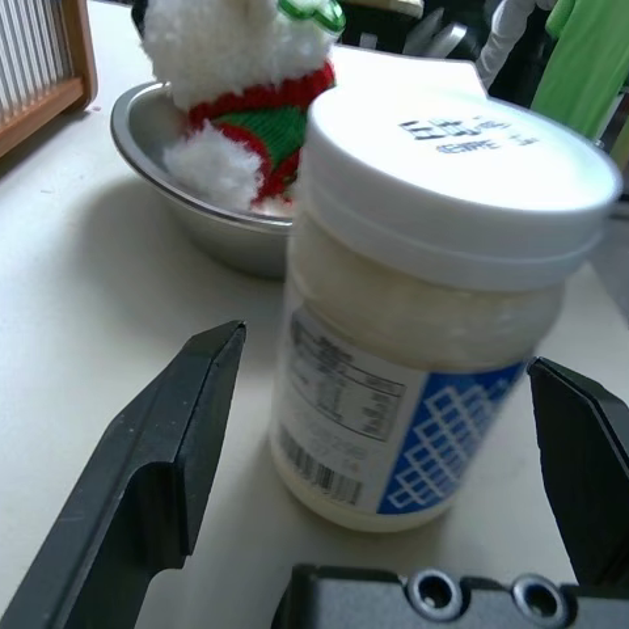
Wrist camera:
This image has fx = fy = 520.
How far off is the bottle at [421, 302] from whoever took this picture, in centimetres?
It's about 9.1 centimetres away.
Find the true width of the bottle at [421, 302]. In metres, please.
roughly 0.053 metres
